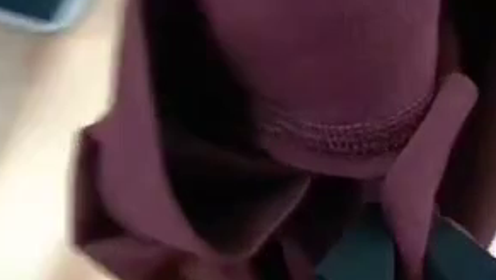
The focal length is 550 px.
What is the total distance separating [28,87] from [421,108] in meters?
0.317

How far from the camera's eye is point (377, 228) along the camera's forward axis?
9.1 centimetres

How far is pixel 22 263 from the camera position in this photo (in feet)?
1.119

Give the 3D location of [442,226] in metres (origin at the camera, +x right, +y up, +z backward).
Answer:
(0.033, -0.015, -0.090)

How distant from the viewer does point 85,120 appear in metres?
0.367

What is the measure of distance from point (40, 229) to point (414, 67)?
0.301 meters

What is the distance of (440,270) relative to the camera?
0.242 feet

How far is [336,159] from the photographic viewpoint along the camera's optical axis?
0.102 meters

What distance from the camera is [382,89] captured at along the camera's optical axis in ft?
0.310

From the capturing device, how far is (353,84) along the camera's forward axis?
3.78 inches

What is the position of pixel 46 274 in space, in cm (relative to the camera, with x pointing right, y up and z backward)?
(-11.3, -7.7, -34.2)

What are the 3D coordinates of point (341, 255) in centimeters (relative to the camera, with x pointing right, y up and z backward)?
(1.4, -1.7, -8.1)

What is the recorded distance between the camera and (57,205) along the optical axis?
351 mm

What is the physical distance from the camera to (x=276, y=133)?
0.109 meters
